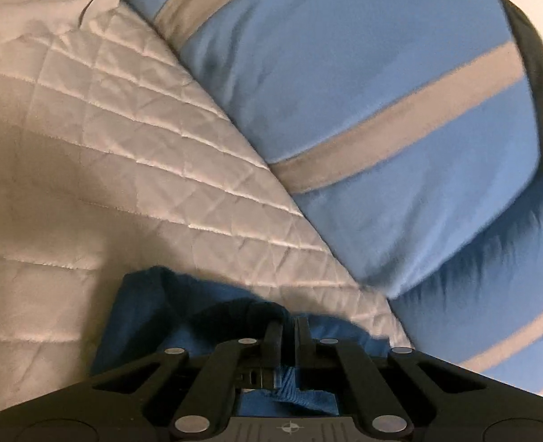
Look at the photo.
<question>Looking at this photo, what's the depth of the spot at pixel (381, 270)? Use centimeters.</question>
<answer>Somewhere near 36.6 cm.</answer>
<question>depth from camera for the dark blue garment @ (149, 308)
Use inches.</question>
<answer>I'd estimate 6.6 in.</answer>
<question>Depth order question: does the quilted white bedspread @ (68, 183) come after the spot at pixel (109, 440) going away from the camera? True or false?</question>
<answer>True</answer>
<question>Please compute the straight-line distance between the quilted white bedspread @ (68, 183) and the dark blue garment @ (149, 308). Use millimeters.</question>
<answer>roughly 95 mm</answer>
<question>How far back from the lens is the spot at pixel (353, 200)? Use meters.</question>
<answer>Looks like 0.329 m.</answer>
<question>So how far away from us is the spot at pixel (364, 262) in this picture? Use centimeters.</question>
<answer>It's roughly 36.9 cm from the lens.</answer>
